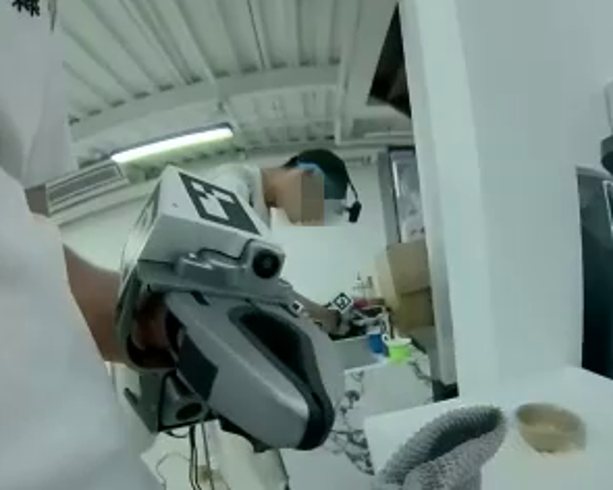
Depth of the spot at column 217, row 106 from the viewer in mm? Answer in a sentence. The range from the camera to the spot at column 217, row 106 is 3067 mm.
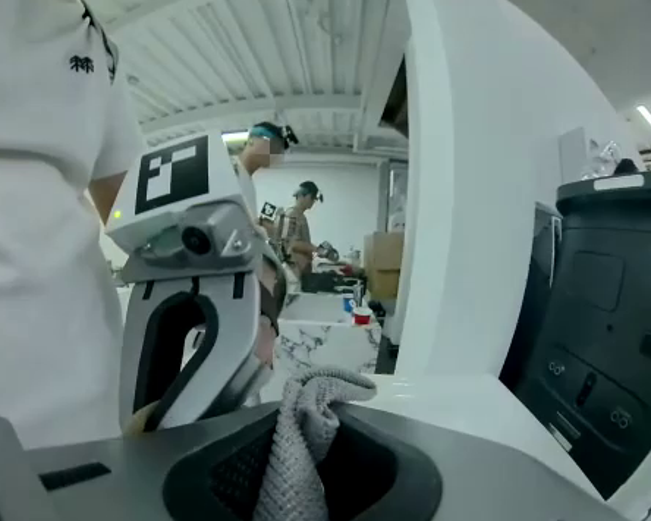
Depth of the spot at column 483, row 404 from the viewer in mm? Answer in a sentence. The range from the camera to the spot at column 483, row 404 is 389 mm.
